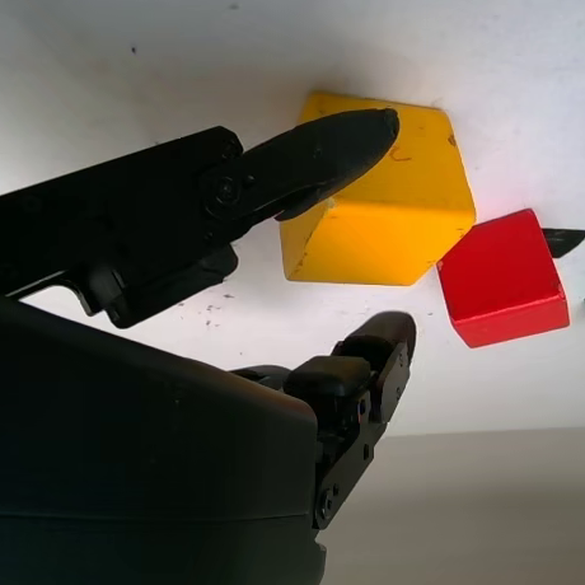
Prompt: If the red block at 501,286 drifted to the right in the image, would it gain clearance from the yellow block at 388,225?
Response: yes

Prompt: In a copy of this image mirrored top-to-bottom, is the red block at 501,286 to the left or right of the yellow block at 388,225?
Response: right

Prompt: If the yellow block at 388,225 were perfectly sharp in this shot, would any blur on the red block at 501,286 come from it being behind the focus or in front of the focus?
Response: behind the focus

